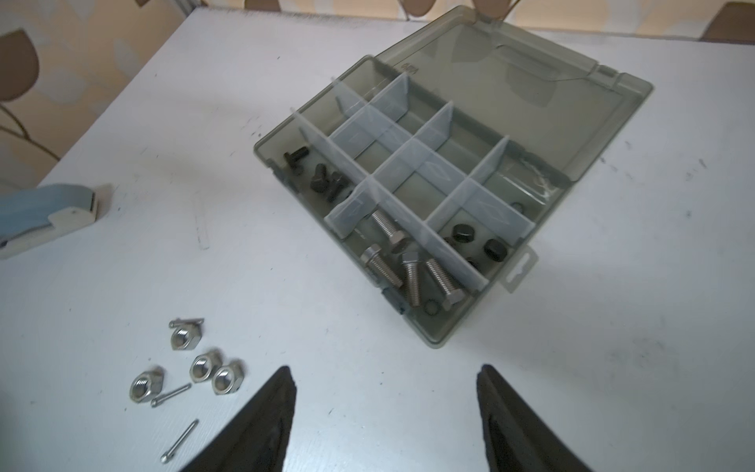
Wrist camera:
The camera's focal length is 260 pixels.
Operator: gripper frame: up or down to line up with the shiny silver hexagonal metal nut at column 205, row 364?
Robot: down
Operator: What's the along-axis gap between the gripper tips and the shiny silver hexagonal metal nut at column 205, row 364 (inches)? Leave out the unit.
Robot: 4.9
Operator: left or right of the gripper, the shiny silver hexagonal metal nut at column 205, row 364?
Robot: left
